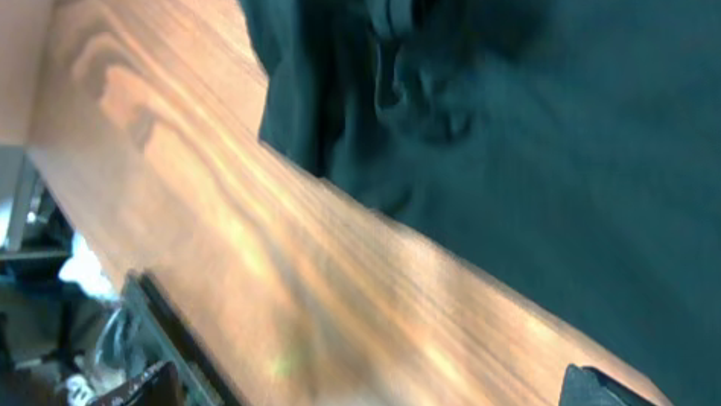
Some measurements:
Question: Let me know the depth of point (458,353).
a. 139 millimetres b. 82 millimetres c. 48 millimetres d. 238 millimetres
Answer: d

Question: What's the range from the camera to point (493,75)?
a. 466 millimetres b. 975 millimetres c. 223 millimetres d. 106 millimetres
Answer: c

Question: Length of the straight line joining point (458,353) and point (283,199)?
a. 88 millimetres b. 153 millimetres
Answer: b

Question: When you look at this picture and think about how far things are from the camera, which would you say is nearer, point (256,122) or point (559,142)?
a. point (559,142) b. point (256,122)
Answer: a

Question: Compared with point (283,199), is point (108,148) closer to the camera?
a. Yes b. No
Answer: b

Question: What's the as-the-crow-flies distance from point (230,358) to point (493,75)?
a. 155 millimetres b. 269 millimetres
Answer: b

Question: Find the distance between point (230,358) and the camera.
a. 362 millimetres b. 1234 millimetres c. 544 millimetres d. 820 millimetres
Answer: a

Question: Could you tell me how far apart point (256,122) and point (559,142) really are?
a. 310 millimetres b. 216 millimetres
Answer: b

